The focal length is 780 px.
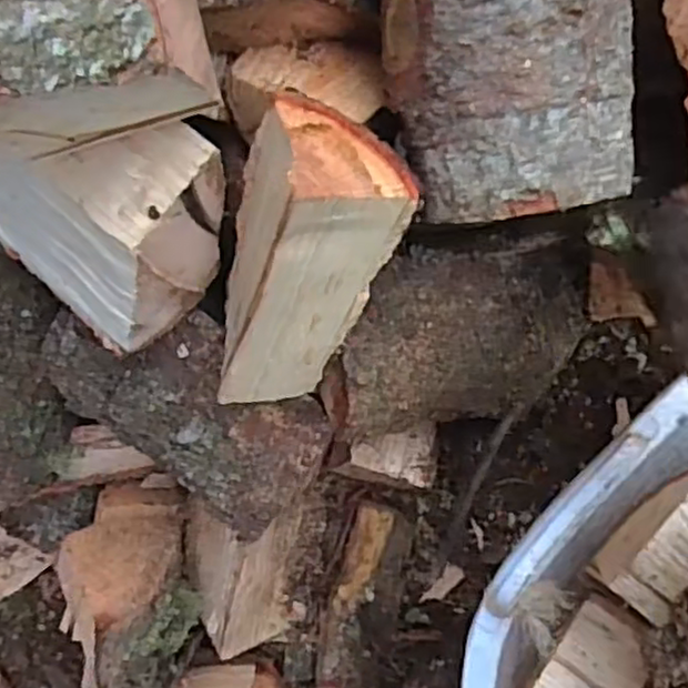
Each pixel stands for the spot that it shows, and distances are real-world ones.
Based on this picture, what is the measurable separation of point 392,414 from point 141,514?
1.086ft

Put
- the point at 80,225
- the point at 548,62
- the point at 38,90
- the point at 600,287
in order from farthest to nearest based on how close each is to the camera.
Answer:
the point at 600,287
the point at 80,225
the point at 548,62
the point at 38,90

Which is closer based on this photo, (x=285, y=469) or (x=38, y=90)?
(x=38, y=90)

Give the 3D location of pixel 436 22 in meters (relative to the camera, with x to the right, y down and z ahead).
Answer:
(0.044, -0.153, 0.367)

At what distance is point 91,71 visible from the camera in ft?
1.036

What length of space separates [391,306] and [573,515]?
178 millimetres

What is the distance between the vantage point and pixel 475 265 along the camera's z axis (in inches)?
22.67

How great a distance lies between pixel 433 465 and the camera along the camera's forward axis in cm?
68.1

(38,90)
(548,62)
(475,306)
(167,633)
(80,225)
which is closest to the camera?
(38,90)

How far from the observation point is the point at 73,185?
0.439 m

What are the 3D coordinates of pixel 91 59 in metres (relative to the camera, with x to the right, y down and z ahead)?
(-0.106, -0.119, 0.316)

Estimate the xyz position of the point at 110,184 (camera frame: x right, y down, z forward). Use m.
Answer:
(-0.132, -0.090, 0.429)

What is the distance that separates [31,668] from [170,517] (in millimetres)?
405

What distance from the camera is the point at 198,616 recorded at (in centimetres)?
77.4

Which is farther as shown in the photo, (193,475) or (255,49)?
(193,475)

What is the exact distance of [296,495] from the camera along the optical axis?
0.731 metres

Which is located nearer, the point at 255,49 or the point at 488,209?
the point at 488,209

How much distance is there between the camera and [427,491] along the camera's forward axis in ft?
2.297

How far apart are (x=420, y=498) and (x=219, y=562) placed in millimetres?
198

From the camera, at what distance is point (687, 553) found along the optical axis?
56.2 cm

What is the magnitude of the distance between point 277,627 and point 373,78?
1.835 ft

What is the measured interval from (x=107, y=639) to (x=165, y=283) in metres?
0.367

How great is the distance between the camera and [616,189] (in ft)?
1.300
